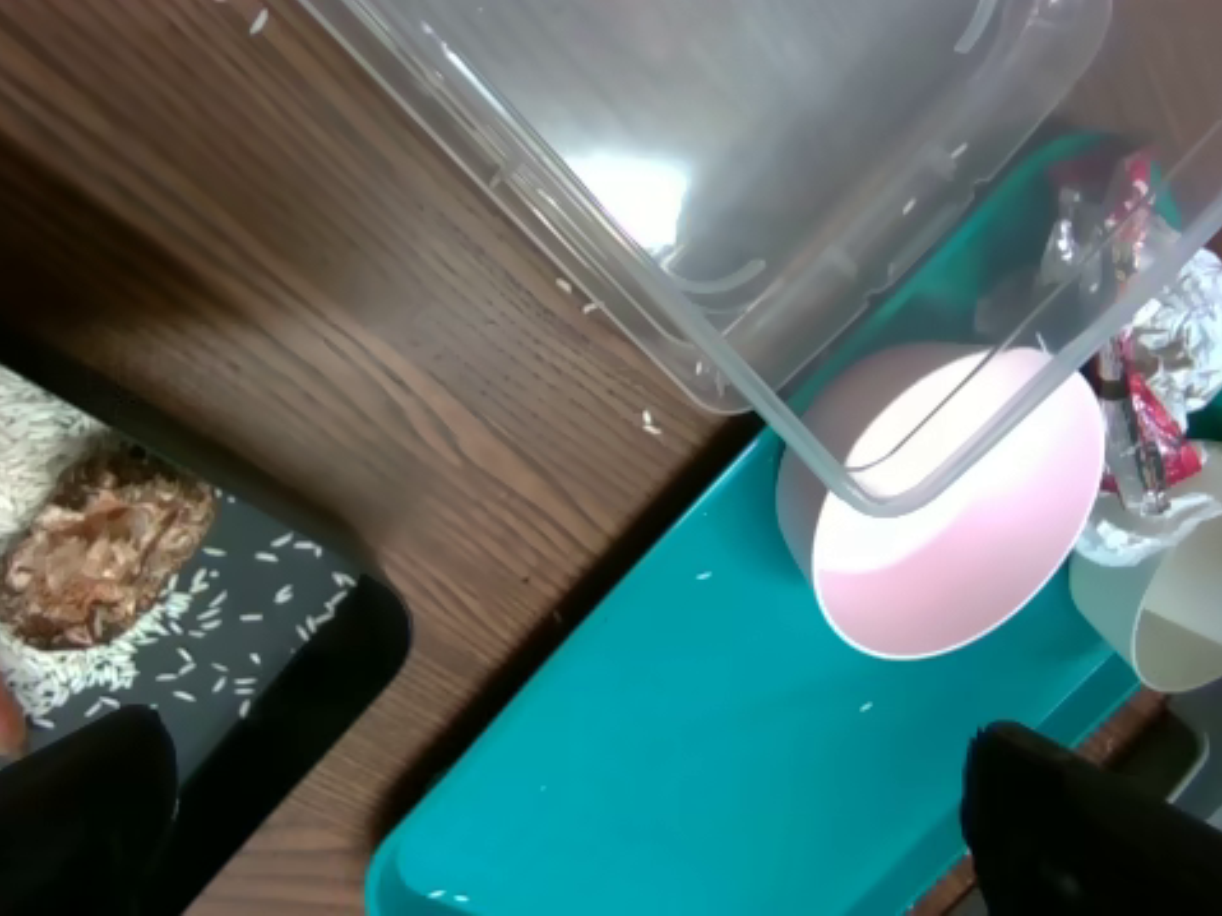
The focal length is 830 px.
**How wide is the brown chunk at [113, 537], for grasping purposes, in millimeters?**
36 millimeters, roughly.

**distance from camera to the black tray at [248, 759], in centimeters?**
It's about 27.5 centimeters away.

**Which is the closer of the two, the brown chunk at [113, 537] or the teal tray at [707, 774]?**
Should be the brown chunk.

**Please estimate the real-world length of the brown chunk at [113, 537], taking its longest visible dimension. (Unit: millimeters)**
I make the brown chunk at [113, 537] about 63 millimeters.

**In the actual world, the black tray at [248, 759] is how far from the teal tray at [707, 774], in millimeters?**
Looks like 199 millimeters.

